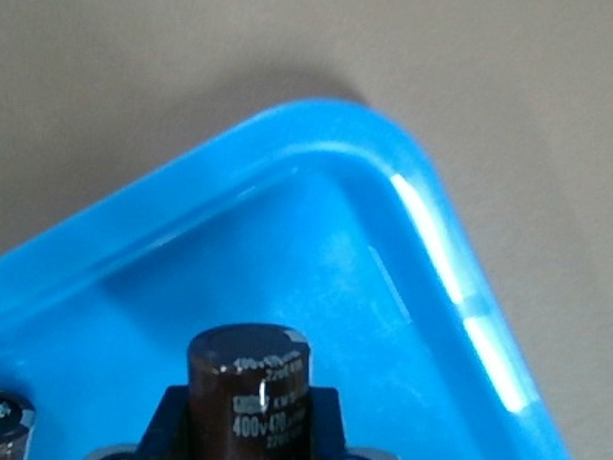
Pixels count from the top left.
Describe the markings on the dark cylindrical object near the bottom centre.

Pale printed letters and numbers

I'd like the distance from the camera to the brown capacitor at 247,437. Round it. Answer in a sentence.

Looking through the camera, the brown capacitor at 247,437 is about 0.13 metres away.

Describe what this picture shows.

A dark brown capacitor with pale printing is at the gripper near the bottom, above the corner of a shiny blue tray on a greyish-beige surface, with part of another dark cylinder at the lower left.

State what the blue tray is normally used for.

Holding or carrying items

